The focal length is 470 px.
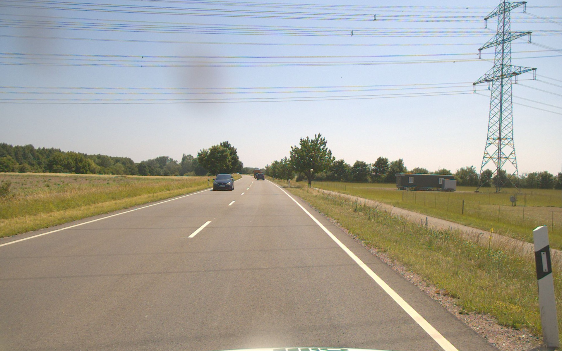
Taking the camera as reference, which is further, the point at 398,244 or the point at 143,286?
the point at 398,244

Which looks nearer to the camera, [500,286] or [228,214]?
[500,286]

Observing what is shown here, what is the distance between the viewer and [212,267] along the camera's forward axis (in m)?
7.72

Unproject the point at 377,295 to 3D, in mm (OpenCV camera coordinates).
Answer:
(1189, 1514, 6094)

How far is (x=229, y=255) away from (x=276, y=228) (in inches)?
184

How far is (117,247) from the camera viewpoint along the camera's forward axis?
384 inches

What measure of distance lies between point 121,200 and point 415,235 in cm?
1698

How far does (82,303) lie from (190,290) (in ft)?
4.31

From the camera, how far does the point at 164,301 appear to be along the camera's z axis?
577cm

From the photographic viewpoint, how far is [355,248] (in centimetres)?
994

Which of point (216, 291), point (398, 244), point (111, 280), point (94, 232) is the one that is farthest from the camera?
point (94, 232)

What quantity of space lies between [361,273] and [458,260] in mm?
2809

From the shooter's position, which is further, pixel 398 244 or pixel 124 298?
pixel 398 244

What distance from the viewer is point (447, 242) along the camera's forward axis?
13.0 metres

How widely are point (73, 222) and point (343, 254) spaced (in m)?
9.45

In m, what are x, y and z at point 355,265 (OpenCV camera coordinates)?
(1.18, 1.49, 7.97)

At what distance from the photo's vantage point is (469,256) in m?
9.66

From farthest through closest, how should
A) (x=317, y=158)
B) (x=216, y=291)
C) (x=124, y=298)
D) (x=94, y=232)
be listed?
1. (x=317, y=158)
2. (x=94, y=232)
3. (x=216, y=291)
4. (x=124, y=298)

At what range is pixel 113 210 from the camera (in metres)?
18.8

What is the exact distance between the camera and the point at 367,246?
10.4 m

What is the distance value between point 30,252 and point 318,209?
13.2m

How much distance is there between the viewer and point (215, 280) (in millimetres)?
6824

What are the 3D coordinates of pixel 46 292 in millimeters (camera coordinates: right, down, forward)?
(-3070, 1467, 6079)
